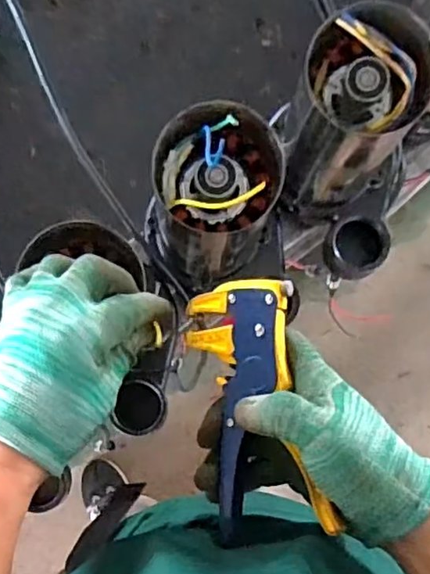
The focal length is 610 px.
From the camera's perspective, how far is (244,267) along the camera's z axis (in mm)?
586

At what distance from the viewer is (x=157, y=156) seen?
1.538 feet

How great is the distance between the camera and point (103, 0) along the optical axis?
0.66 m

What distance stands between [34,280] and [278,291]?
6.08 inches

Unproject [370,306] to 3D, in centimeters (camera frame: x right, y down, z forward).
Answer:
(34.9, 6.0, 143.7)

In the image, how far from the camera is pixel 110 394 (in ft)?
1.23

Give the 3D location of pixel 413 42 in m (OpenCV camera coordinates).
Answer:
(0.135, -0.160, 0.486)

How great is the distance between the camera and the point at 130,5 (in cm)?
66.6

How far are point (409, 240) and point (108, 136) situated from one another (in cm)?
95.4

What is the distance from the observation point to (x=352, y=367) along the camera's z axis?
1.45 meters

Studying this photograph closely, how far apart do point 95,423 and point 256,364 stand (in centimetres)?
10.9

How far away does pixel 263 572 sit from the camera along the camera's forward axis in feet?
1.08

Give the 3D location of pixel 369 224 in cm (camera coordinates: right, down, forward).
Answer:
(13.5, -4.8, 58.2)

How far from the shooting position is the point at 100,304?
0.37 meters

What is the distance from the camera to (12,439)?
335 mm

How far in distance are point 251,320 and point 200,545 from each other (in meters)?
0.15
